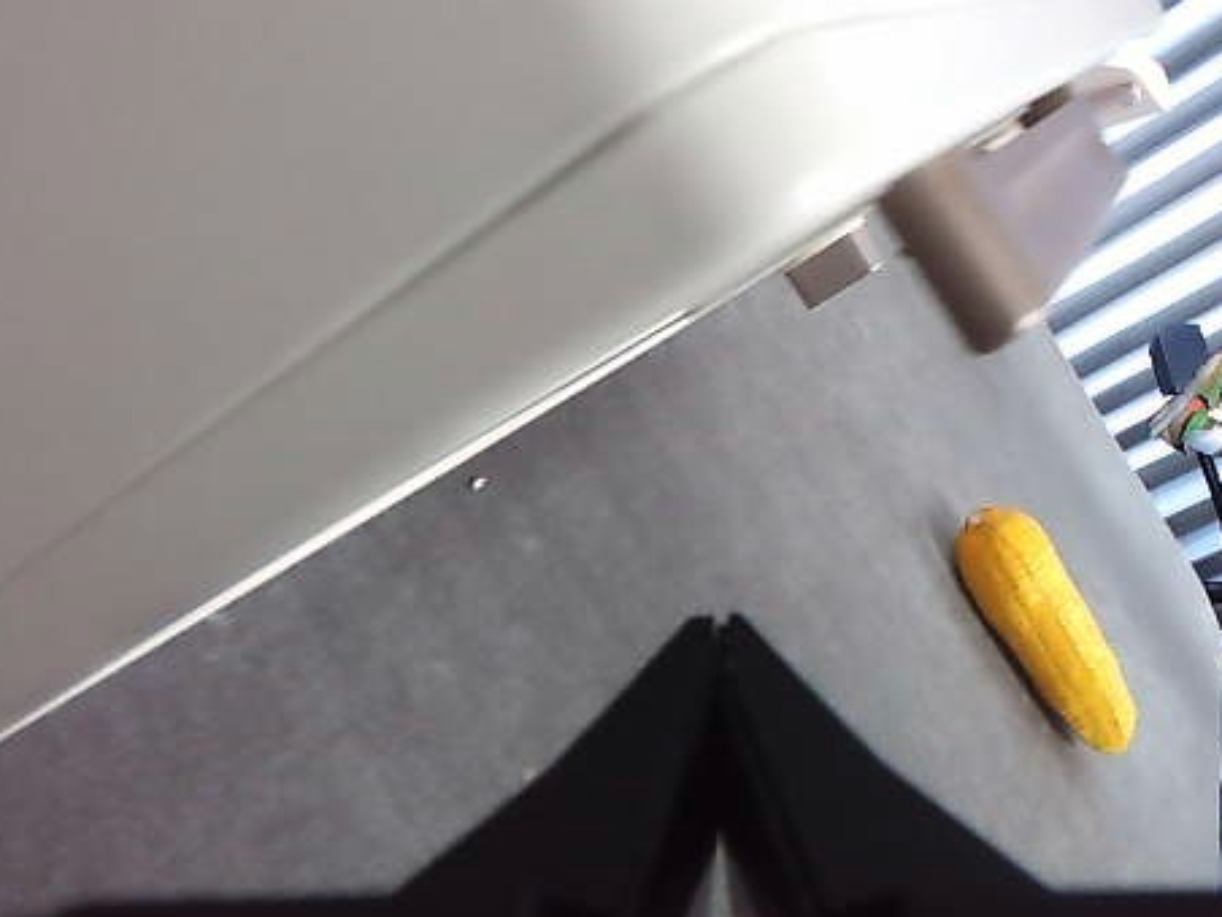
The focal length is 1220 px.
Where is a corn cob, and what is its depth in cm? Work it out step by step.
Location: (1044, 626)
Edge pixels: (979, 513), (1114, 753)
Size in pixels = sqrt((1114 - 979)^2 + (753 - 513)^2) = 275 px
True size ≈ 13.4 cm
Depth = focal length * true size / size in pixels = 1220 * 13.4 / 275 = 59.4 cm
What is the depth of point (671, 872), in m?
0.095
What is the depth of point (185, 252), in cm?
10.4
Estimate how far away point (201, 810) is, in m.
0.252
